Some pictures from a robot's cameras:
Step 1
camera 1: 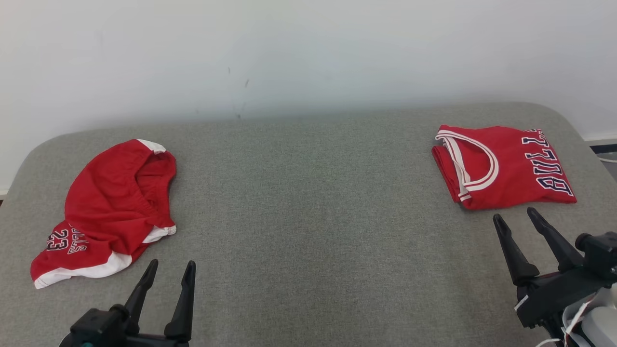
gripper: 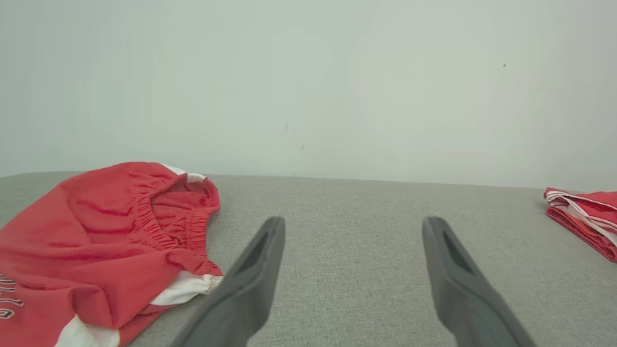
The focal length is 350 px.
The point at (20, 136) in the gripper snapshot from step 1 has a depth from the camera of 551 mm.
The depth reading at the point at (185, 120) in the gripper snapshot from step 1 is 580 mm.
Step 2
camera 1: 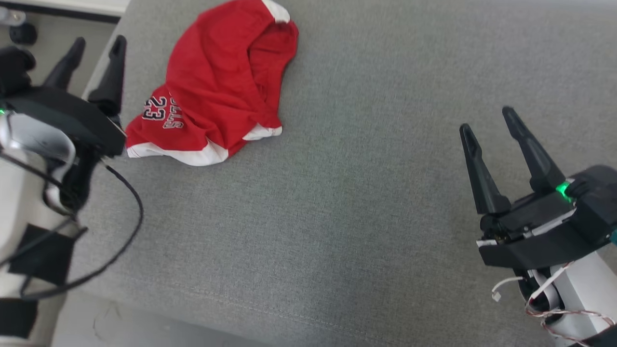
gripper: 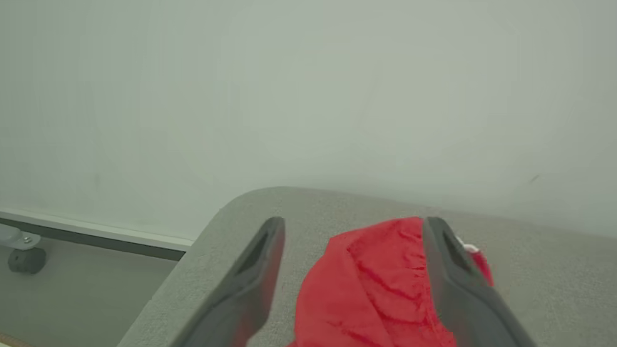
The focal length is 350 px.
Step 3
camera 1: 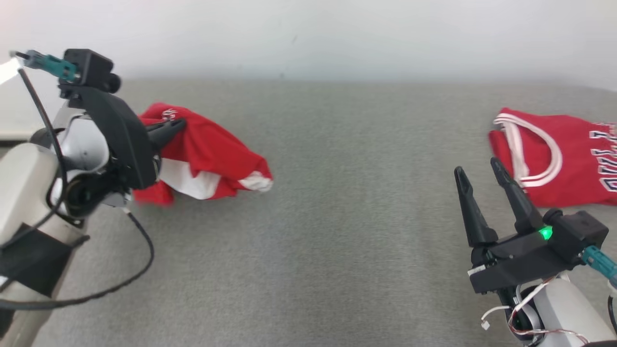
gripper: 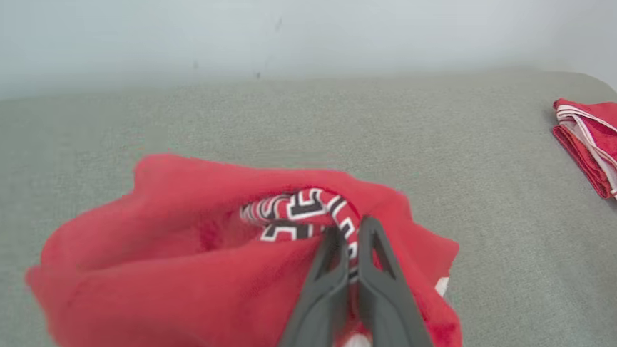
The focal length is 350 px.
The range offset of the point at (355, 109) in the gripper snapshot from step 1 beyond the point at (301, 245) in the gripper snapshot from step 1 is 278 mm.
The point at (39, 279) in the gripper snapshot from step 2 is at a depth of 796 mm.
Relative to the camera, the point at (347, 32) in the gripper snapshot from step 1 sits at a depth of 564 mm.
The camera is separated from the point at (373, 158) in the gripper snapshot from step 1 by 656 mm.
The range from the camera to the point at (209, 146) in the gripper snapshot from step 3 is 355 mm.
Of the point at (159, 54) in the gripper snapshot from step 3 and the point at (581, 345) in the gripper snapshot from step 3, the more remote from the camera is the point at (159, 54) in the gripper snapshot from step 3.
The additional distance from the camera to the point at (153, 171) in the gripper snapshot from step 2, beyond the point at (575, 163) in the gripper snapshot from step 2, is 159 mm.
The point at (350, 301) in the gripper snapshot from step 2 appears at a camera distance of 268 mm.
